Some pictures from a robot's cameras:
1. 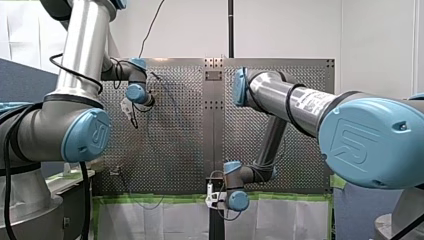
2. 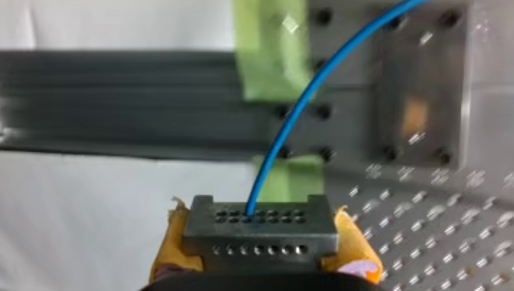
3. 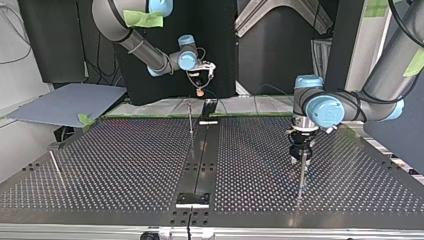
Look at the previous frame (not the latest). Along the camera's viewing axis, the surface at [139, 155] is 36.5 cm out.
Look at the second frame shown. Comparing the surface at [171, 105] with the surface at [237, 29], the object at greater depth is the surface at [171, 105].
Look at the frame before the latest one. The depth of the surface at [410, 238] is 28.6 cm.
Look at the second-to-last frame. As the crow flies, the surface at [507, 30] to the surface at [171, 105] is 23.0 cm.
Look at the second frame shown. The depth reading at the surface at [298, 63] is 28.4 cm.
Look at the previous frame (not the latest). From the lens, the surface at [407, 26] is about 25.5 cm away.
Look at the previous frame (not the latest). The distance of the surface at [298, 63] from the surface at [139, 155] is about 16.2 cm.
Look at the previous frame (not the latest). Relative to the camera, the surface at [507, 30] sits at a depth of 24.1 cm.
